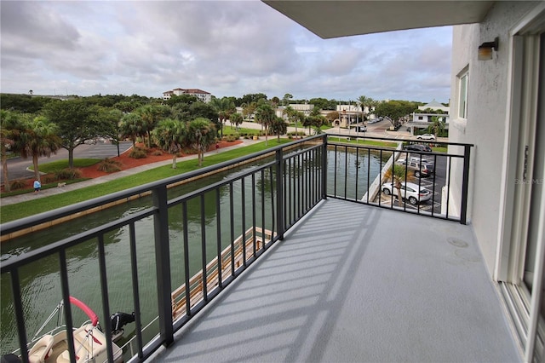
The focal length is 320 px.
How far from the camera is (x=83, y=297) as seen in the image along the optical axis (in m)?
9.66

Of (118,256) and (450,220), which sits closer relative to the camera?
(450,220)

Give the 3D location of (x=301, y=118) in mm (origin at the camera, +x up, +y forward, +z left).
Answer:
(10266, 51688, -4616)

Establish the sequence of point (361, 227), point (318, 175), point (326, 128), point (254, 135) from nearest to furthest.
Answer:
point (361, 227) → point (318, 175) → point (254, 135) → point (326, 128)

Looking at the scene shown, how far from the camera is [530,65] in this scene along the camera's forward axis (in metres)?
1.82

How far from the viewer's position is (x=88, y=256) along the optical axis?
1270 cm

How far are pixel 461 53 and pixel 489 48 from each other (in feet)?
11.6

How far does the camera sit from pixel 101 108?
3369 cm

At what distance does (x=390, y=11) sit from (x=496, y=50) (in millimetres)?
833

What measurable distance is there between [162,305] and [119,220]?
1.62 ft

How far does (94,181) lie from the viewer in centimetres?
2364

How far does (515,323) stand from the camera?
1.64 metres

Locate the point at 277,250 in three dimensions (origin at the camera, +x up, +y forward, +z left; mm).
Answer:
(-558, 2568, -38)

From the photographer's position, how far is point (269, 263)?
7.72ft

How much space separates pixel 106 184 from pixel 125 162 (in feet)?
23.3

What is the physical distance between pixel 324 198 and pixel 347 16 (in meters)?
2.07

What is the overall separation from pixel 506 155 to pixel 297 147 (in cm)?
203

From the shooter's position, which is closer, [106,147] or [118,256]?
[118,256]

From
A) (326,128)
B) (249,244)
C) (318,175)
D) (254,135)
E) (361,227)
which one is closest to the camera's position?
(361,227)

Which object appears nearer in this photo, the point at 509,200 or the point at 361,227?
the point at 509,200

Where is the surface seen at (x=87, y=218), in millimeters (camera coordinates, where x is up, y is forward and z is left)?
(-1968, 16969, 9839)

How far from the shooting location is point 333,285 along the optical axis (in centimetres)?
206

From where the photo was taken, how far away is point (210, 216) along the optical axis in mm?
16266
